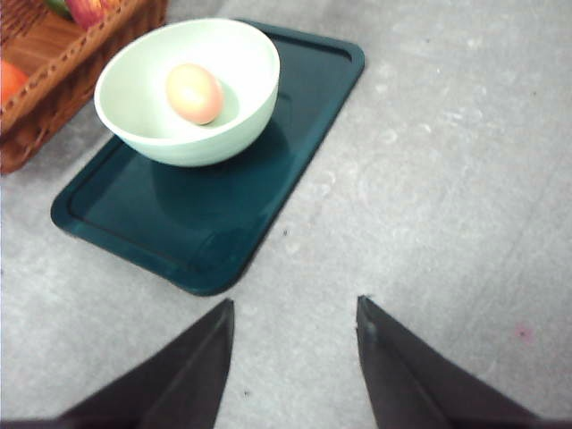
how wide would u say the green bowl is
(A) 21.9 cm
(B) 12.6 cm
(B) 12.6 cm
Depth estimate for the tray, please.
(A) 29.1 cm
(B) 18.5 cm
(A) 29.1 cm
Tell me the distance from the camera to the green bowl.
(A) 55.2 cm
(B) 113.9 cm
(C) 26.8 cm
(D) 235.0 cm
(C) 26.8 cm
